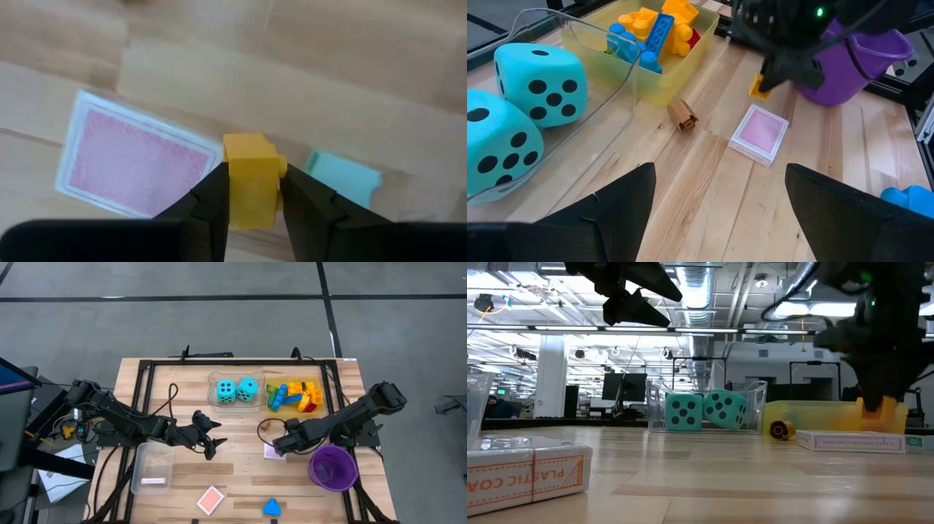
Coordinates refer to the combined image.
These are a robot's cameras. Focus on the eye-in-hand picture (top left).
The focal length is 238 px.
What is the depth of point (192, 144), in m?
0.13
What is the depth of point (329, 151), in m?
0.15
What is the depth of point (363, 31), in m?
0.14
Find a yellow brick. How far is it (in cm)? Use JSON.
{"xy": [250, 178], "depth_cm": 8.9}
